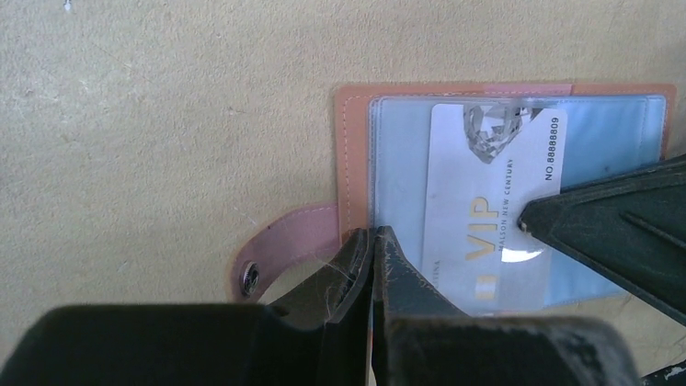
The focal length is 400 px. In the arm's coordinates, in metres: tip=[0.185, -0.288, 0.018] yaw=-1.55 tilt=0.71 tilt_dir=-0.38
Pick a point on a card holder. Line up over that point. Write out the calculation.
Card holder: at (615, 123)
Spot straight below the gripper: (369, 228)
Error right in the picture: about 0.113 m
Error up in the picture: about 0.041 m
Picture right, in the arm's axes = (cos(yaw), sin(yaw)) = (cos(-1.55), sin(-1.55)) = (0.021, -1.000)
Picture up, in the arm's axes = (-sin(yaw), cos(yaw)) = (1.000, 0.021)
Move = error right * picture right + error up * picture up = 0.113 * (0.021, -1.000) + 0.041 * (1.000, 0.021) = (0.043, -0.112) m
Goal = tip + move = (0.185, -0.288) + (0.043, -0.112) = (0.228, -0.400) m
Distance to move = sqrt(0.043^2 + (-0.112)^2) = 0.120 m
Lined up before moving (within 0.02 m)? 0.120 >= 0.02, so no
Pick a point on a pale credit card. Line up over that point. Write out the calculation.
Pale credit card: at (497, 141)
Spot straight below the gripper: (369, 228)
Error right in the picture: about 0.050 m
Error up in the picture: about 0.034 m
Picture right, in the arm's axes = (cos(yaw), sin(yaw)) = (cos(-1.55), sin(-1.55)) = (0.021, -1.000)
Picture up, in the arm's axes = (-sin(yaw), cos(yaw)) = (1.000, 0.021)
Move = error right * picture right + error up * picture up = 0.050 * (0.021, -1.000) + 0.034 * (1.000, 0.021) = (0.035, -0.049) m
Goal = tip + move = (0.185, -0.288) + (0.035, -0.049) = (0.220, -0.337) m
Distance to move = sqrt(0.035^2 + (-0.049)^2) = 0.060 m
Lined up before moving (within 0.02 m)? 0.060 >= 0.02, so no
